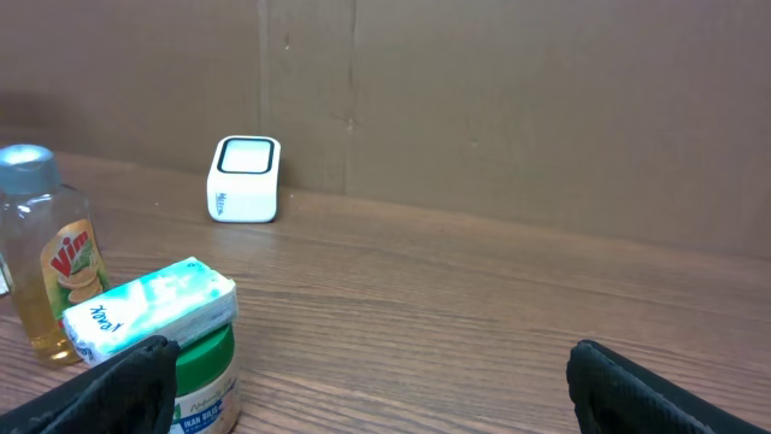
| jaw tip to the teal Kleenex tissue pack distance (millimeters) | 168 |
